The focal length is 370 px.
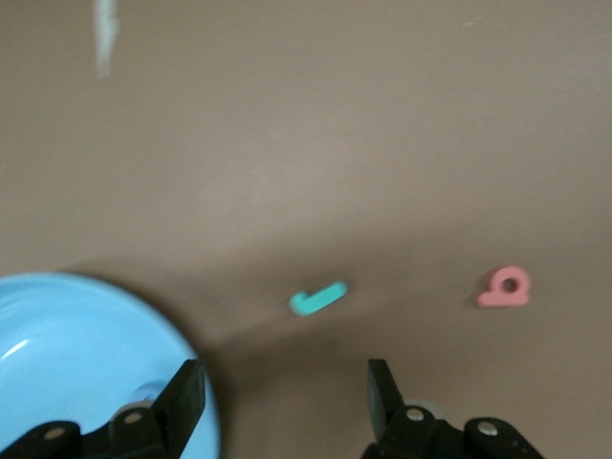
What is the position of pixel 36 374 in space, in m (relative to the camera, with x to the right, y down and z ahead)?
(-0.170, 0.088, 0.229)

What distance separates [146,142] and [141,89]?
1.30 inches

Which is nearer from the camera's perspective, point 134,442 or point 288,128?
point 134,442

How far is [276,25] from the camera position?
0.23 meters

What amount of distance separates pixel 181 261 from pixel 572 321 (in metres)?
0.26

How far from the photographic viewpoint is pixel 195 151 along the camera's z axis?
0.23m

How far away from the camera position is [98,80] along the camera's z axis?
0.23 metres

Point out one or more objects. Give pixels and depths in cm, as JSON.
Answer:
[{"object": "blue plate", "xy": [76, 354], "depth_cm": 23.0}]

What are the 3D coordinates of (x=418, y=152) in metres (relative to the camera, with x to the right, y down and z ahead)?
(0.071, -0.053, 0.240)

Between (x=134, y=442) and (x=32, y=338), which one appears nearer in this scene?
(x=134, y=442)

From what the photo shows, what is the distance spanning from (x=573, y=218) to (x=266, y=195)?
8.04 inches

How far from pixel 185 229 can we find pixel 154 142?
2.31 inches

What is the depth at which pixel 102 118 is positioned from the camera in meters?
0.23

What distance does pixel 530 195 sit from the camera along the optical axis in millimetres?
243

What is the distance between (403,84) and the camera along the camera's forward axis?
238 mm

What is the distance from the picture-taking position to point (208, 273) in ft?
0.78

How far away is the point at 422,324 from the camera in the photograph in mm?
243
